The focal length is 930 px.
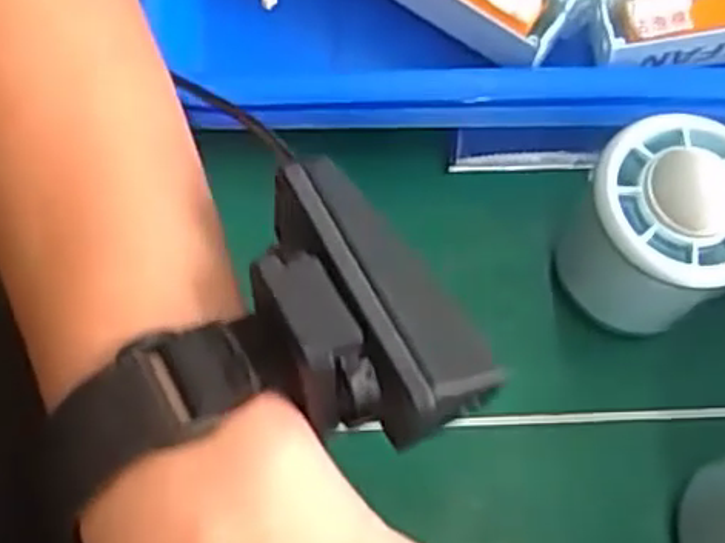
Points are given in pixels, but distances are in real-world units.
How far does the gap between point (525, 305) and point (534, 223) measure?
0.03 meters

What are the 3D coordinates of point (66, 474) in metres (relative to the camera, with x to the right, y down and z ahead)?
(-0.124, 0.086, 0.396)

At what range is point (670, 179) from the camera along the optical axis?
0.906ft

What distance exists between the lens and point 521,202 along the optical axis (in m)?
0.35

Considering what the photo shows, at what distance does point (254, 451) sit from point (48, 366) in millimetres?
51

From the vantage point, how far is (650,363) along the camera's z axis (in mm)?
320

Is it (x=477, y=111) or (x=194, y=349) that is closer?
(x=194, y=349)

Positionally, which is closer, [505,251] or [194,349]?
[194,349]

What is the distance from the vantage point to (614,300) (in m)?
0.32

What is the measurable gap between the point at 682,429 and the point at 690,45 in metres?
0.13

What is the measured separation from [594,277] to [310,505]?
6.21 inches

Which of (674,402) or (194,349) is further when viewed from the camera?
(674,402)

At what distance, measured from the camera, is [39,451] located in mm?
394

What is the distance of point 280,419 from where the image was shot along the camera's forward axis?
0.21 metres

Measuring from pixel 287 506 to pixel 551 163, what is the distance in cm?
20.0

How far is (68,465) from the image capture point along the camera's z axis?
0.40m

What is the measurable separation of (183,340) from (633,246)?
140mm

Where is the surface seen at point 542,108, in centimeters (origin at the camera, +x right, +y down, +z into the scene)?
(6.3, -5.7, 32.5)

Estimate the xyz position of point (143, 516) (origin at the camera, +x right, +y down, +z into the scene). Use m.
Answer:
(-0.045, 0.051, 0.195)

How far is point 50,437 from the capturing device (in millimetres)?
395

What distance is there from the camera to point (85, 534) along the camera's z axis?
200 millimetres
